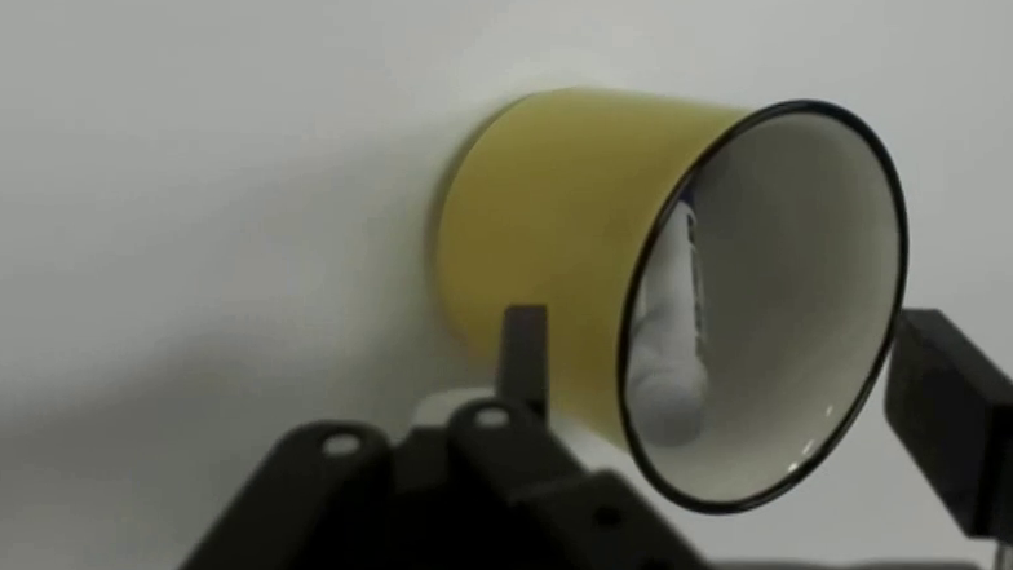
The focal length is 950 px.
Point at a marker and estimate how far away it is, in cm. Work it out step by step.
Pixel: (669, 326)
Edge pixels: (631, 322), (698, 322)
Apparent span = 698 - 631 = 67 px
Real span ≈ 1.3 cm
Distance = focal length * real span / apparent span = 950 * 1.3 / 67 = 18.4 cm
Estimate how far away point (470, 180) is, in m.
0.24
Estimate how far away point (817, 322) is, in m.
0.25
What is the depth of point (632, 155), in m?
0.20
